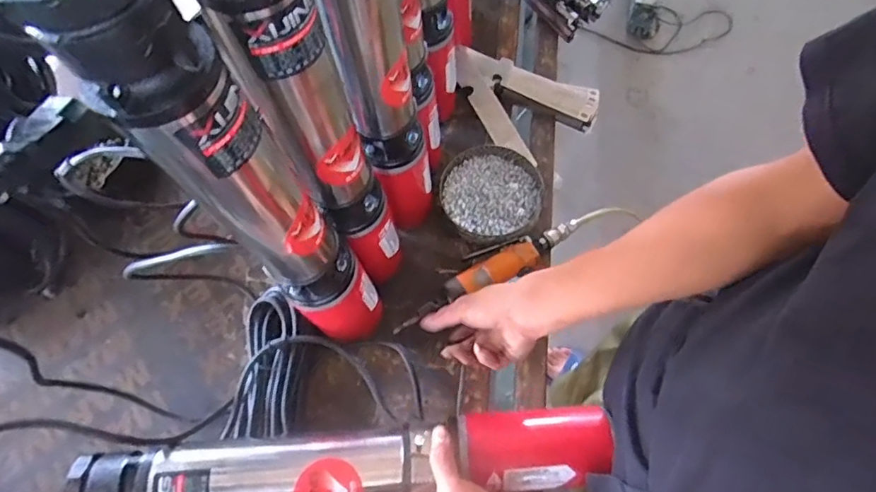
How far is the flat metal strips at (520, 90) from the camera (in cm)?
78.9
